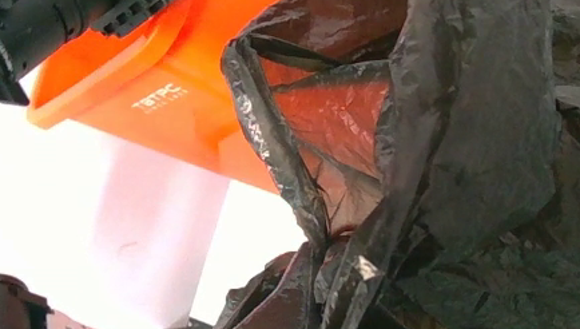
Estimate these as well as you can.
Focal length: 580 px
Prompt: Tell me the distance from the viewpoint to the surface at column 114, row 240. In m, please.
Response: about 0.953 m

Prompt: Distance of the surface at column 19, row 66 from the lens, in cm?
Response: about 37.6 cm

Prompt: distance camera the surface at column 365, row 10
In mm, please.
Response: about 165 mm

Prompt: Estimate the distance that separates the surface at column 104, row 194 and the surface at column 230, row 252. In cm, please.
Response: about 22.1 cm

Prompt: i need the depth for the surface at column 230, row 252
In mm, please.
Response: about 952 mm

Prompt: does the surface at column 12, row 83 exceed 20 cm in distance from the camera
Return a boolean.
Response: true

